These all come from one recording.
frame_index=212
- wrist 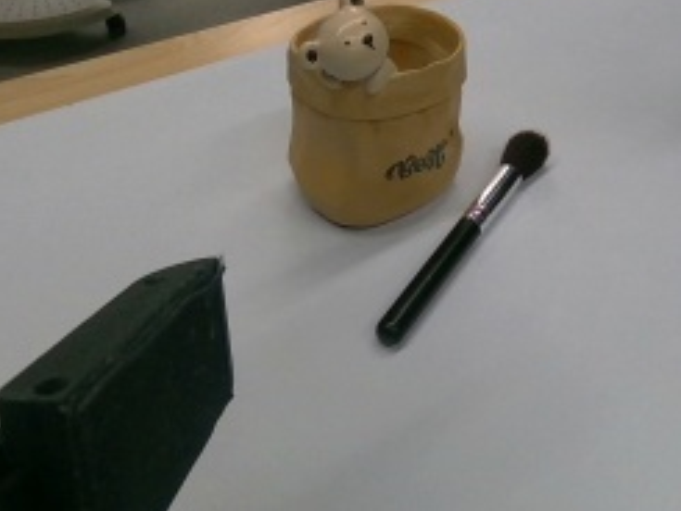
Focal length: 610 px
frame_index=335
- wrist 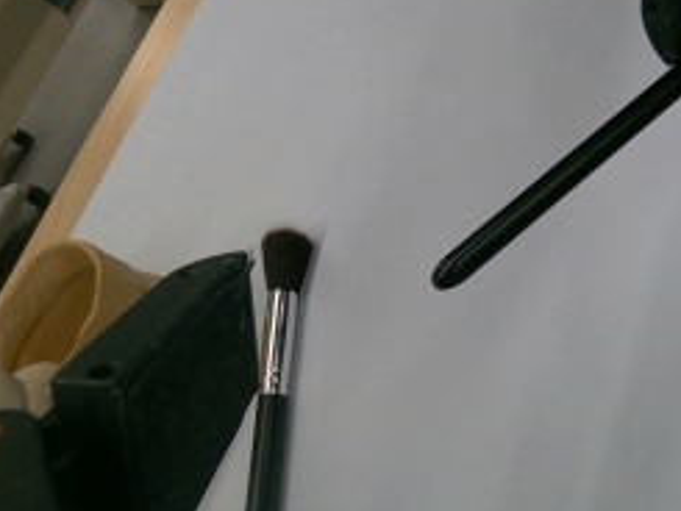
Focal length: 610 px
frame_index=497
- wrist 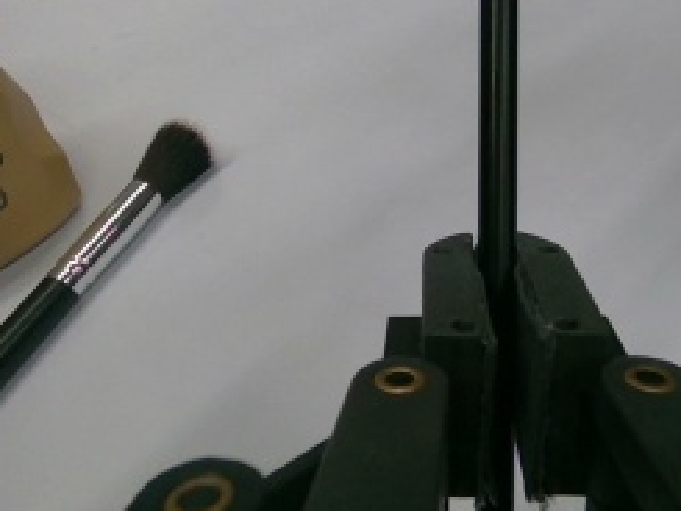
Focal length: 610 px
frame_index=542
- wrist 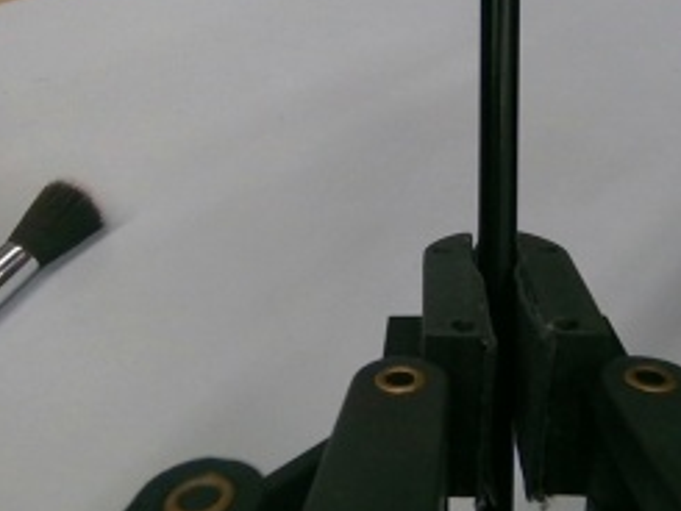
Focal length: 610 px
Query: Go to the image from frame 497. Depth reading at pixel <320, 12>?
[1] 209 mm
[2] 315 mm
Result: 2
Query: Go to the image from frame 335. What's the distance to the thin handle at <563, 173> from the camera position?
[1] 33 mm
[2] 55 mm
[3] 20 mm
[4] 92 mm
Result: 4
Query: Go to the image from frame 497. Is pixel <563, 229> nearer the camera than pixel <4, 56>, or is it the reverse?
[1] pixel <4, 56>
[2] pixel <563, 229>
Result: 2
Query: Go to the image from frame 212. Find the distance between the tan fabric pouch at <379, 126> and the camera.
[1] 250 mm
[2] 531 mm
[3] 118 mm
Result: 1
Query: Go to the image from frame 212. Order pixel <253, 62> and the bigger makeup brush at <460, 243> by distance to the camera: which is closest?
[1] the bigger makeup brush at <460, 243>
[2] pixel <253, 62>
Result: 1
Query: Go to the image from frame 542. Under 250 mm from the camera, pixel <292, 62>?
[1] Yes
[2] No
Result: 2
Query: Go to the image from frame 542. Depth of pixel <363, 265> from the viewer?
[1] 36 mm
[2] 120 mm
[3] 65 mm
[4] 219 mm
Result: 4
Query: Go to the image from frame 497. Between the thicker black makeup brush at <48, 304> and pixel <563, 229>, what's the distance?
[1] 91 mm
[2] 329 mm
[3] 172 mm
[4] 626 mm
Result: 3
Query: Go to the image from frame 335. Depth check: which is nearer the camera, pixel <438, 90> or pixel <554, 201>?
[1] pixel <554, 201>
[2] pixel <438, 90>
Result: 1
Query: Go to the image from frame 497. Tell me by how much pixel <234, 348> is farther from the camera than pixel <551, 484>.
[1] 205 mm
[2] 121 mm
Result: 2
